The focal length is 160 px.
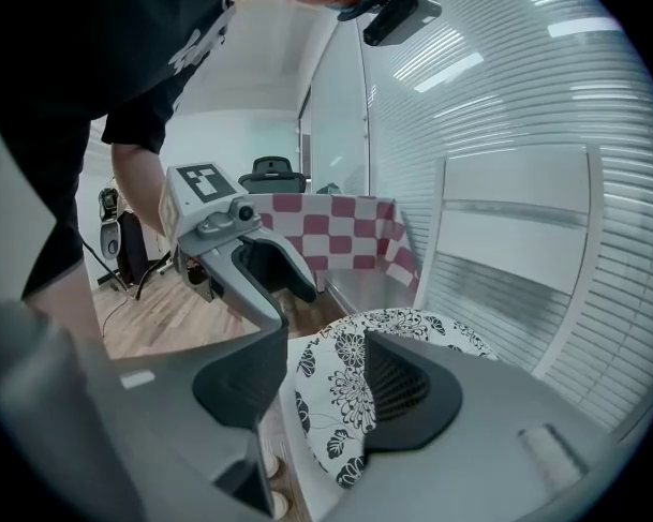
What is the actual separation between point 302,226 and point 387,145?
523 mm

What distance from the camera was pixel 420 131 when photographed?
0.409 meters

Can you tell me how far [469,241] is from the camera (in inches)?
11.44

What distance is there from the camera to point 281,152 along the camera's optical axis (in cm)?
239.4

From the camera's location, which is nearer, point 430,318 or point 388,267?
point 430,318

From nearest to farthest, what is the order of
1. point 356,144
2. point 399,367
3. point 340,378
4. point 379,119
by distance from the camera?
point 399,367
point 340,378
point 379,119
point 356,144

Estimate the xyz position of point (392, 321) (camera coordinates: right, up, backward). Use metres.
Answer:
(0.173, -0.158, -0.393)

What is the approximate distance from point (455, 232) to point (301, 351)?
0.433 meters

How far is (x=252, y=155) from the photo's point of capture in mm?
2259

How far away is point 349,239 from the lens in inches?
22.14

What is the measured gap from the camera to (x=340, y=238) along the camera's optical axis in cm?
55.1

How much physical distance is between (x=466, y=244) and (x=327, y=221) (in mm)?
393

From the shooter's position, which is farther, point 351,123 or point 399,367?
point 351,123

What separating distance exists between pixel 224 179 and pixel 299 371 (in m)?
0.306

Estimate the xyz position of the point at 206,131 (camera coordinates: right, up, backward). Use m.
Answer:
(-2.072, 2.226, -1.859)

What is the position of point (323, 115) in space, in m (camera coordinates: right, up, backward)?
(-0.019, 1.347, -1.159)

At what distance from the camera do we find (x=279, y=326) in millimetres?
116

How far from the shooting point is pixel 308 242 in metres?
0.519

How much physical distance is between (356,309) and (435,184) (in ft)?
2.878

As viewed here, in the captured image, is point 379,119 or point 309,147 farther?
point 309,147

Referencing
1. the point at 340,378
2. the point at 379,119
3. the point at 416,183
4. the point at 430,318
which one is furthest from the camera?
the point at 379,119

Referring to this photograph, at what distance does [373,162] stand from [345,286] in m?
0.836

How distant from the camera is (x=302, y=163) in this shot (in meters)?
2.488
